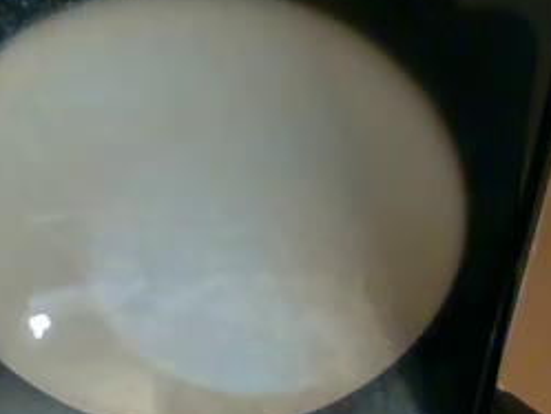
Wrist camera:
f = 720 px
**Question:** how far away is the spot at (468,390) from the camera in this shot
**Answer:** 3.5 inches

**Question:** Give me the range from the camera to the spot at (434,171).
**Answer:** 3.0 inches

**Question:** distance from camera to the spot at (189,209)?
**Answer:** 3.0 inches

**Question:** the depth at the spot at (189,158)?
**Answer:** 2.9 inches

**Question:** What's the depth to the spot at (78,198)?
**Answer:** 2.9 inches

**Question:** How far does the camera sit from the spot at (479,226)?
**Answer:** 3.1 inches

**Question:** Please estimate how far the spot at (434,171) lies from the spot at (543,96).
**Answer:** 0.5 inches

**Question:** what is distance of the spot at (543,96) to the camera
**Answer:** 2.8 inches

